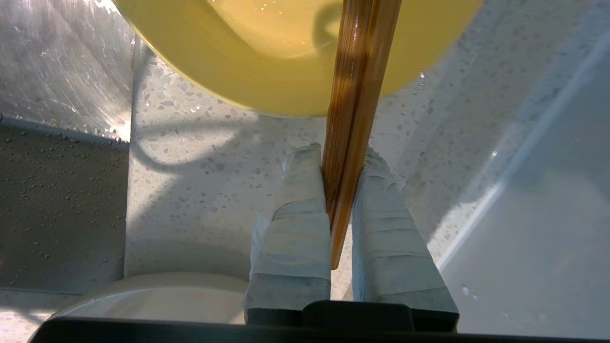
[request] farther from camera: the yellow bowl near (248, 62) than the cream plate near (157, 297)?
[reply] no
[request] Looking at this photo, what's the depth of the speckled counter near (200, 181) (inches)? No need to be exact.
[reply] 7
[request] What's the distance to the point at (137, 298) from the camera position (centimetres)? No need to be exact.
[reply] 19
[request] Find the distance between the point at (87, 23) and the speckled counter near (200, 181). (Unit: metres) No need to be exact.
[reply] 0.26
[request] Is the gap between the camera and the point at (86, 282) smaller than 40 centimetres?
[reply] yes
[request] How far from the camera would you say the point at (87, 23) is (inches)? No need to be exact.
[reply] 12
